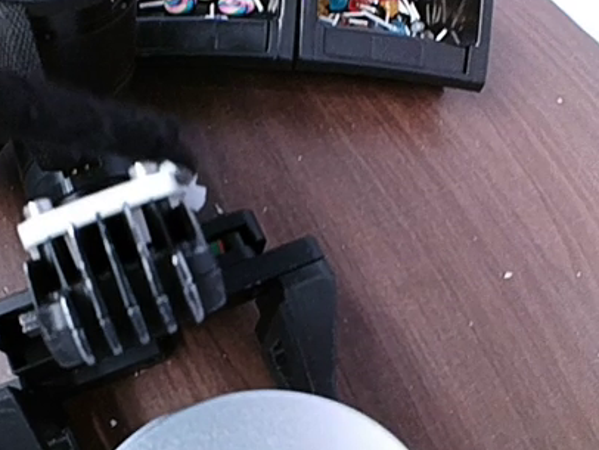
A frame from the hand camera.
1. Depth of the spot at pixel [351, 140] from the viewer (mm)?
About 290 mm
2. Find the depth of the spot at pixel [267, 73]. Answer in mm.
About 311 mm
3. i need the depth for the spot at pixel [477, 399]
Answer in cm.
About 22.0 cm
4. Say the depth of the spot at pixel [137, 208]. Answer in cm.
About 9.5 cm
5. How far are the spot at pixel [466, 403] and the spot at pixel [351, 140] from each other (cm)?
About 15.8 cm
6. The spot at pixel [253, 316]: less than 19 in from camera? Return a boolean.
True
